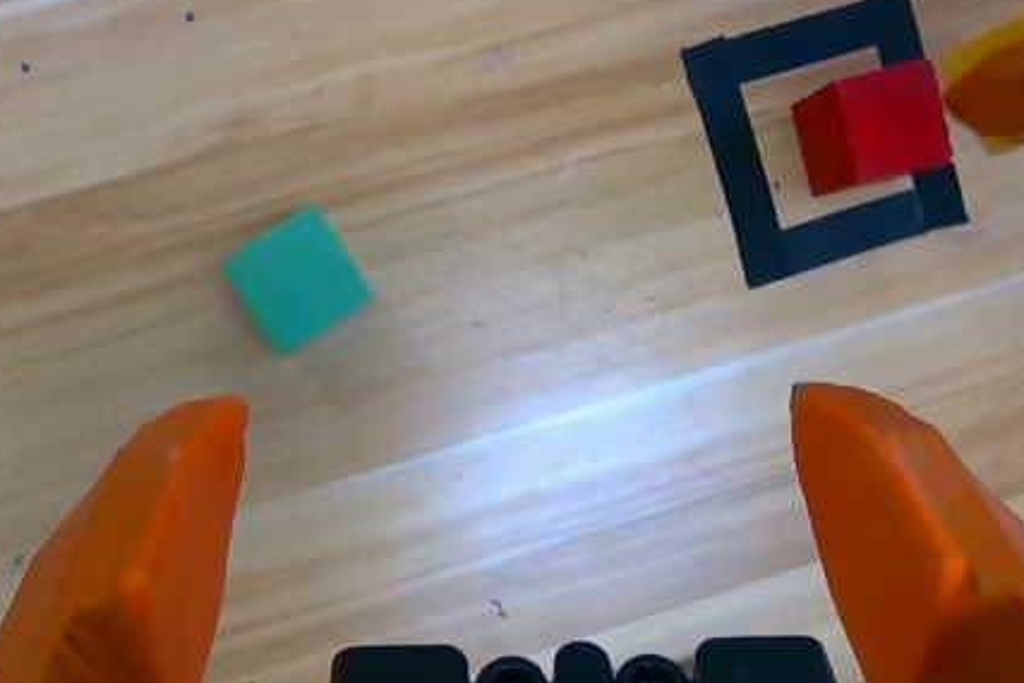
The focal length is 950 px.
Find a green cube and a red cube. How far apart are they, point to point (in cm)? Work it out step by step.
Green cube: at (296, 276), depth ~ 33.6 cm
Red cube: at (871, 125), depth ~ 35.0 cm
Gap in the image plane ~ 22.0 cm
Depth gap = 35.0 - 33.6 = 1.4 cm
Total distance = sqrt(gap in the image plane**2 + depth gap**2) = sqrt(22.0**2 + 1.4**2) = 22.0 cm
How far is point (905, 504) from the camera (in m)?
0.11
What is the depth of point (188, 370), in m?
0.37
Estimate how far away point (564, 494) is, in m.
0.39
